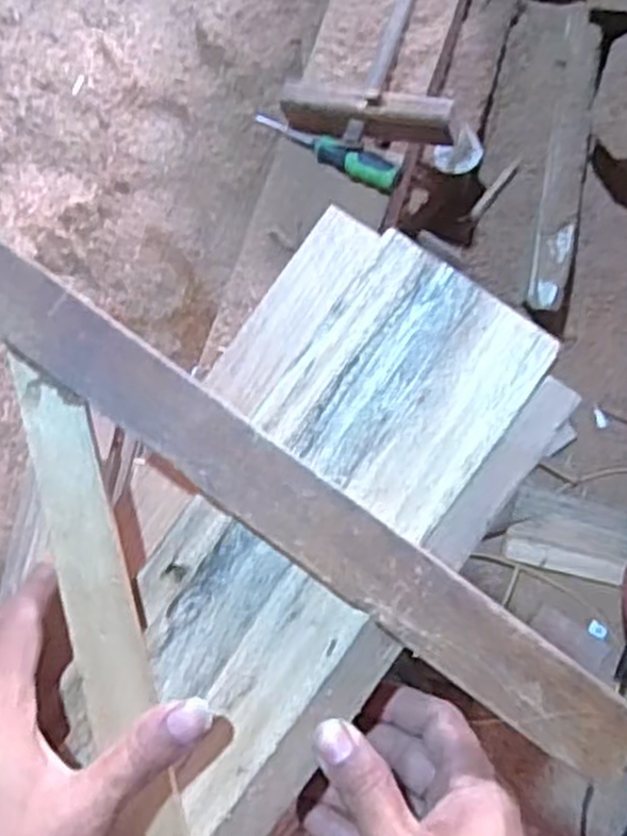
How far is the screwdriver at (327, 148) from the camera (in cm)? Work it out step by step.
Opposite edges: (253, 118), (398, 179)
True size parallel to the image plane ≈ 17.9 cm
Size in pixels = √((398 - 253)² + (179 - 118)²) = 157 px
Focal length ≈ 840 px
Distance from the camera = focal length · true size / size in pixels = 840 · 17.9 / 157 = 95.8 cm
